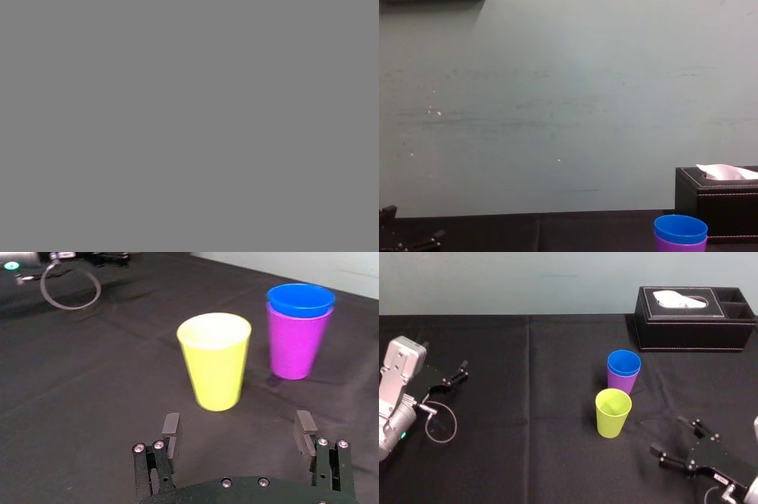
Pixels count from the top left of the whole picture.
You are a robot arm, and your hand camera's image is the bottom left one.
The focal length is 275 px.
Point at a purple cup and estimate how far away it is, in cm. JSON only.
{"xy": [296, 344], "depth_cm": 26.9}
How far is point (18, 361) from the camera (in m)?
0.357
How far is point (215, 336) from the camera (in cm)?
26.6
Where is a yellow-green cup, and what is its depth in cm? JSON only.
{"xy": [215, 360], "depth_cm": 22.7}
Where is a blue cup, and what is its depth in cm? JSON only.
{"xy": [301, 300], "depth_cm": 29.8}
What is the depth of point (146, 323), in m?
0.435
